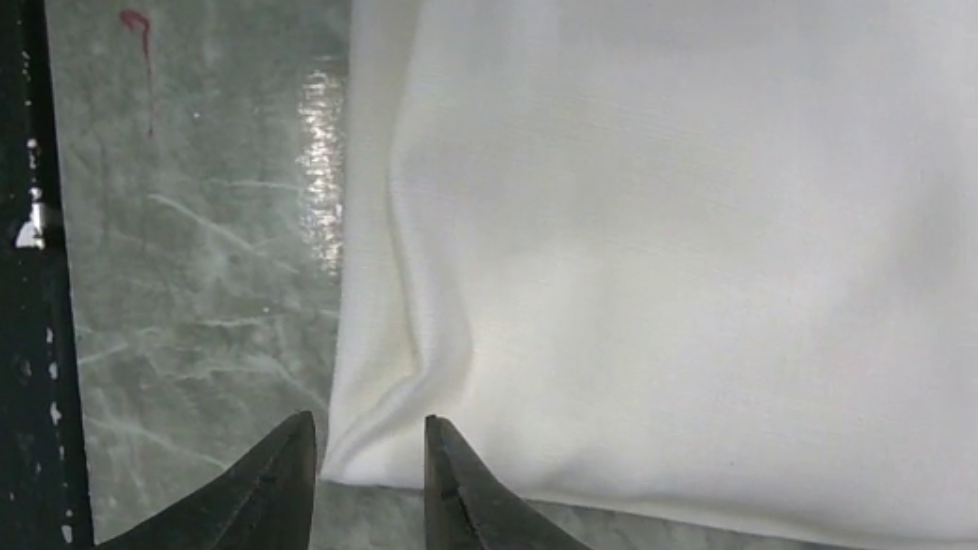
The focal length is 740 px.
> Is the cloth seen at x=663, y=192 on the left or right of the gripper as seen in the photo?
Right
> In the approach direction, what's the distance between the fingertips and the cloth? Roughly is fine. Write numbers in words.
Seventy-nine millimetres
